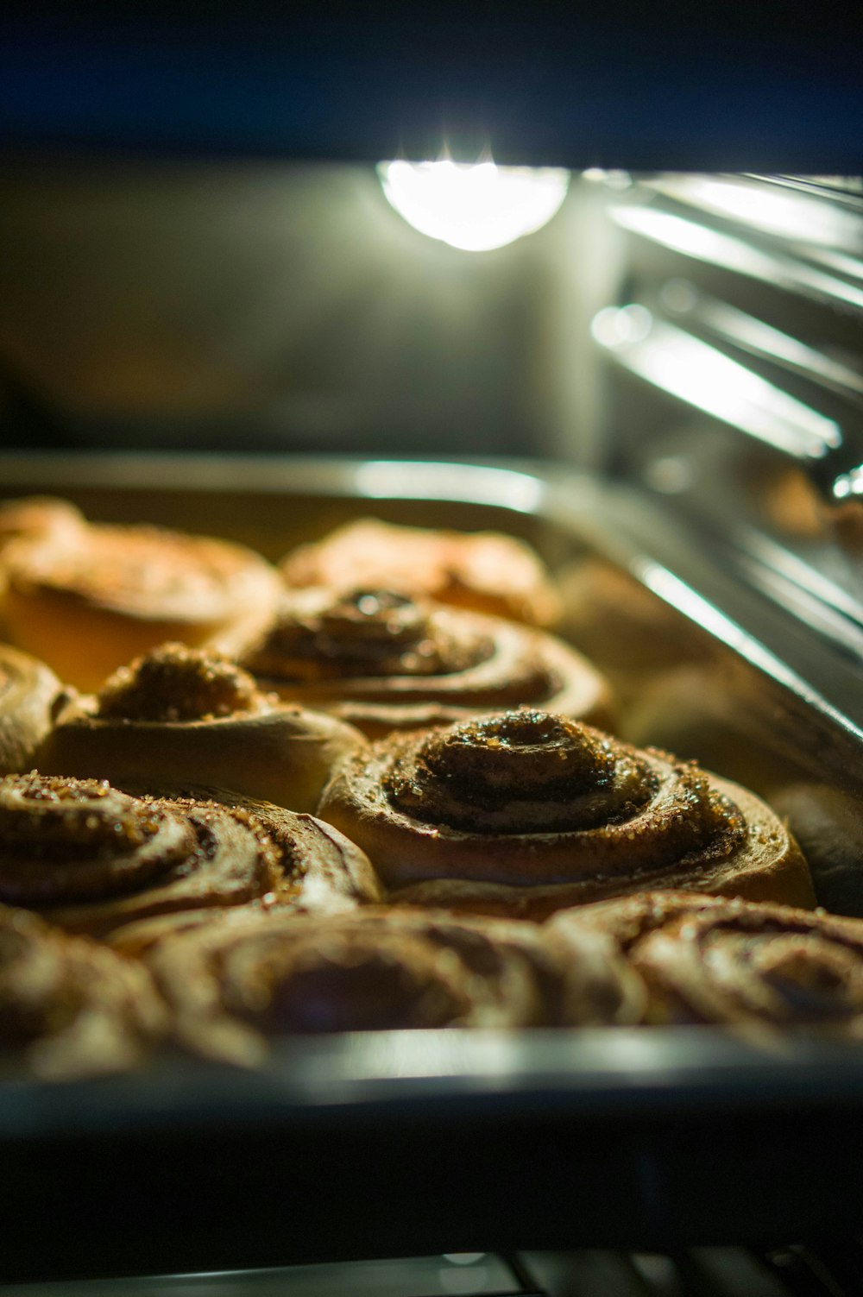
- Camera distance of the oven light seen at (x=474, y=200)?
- 16.3 inches.
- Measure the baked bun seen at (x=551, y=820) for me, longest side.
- 3.7 inches.
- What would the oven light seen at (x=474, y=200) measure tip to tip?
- 2.1 inches.
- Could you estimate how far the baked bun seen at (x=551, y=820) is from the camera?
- 10.7 inches.
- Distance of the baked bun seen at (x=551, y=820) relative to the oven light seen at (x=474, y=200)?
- 8.7 inches.
